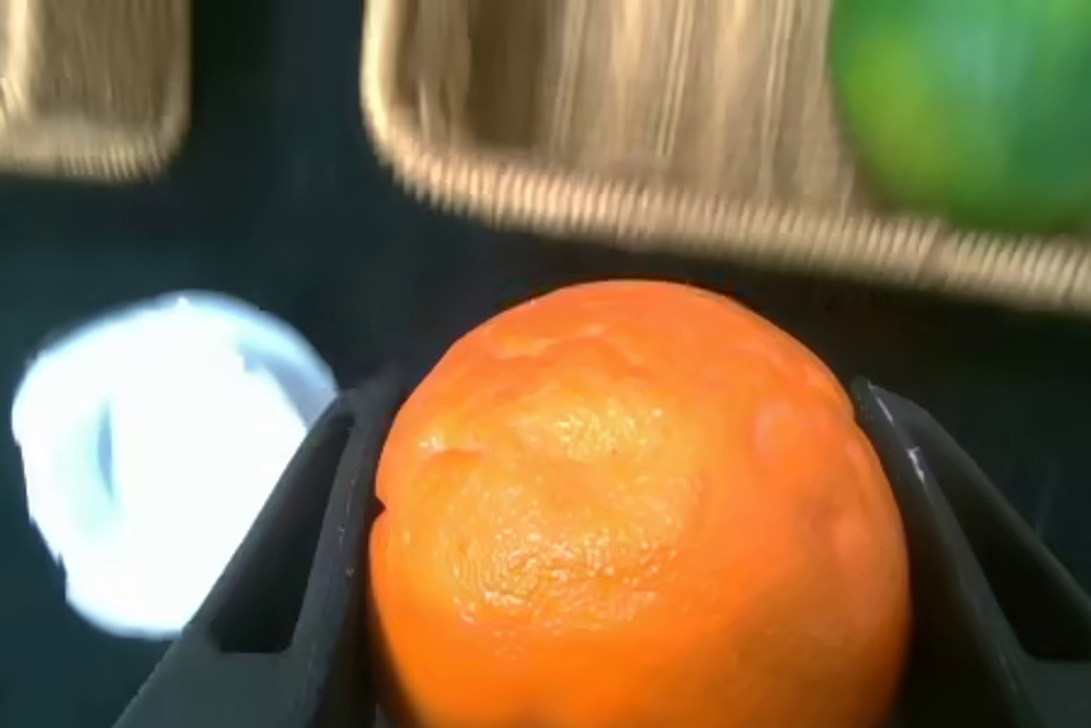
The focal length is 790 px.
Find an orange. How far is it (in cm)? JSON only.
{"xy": [643, 561], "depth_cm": 7.6}
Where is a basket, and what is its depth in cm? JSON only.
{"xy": [604, 120], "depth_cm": 23.4}
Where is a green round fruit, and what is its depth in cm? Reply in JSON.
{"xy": [997, 93], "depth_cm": 16.5}
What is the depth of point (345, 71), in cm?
24.3
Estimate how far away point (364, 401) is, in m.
0.112
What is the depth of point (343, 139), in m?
0.248
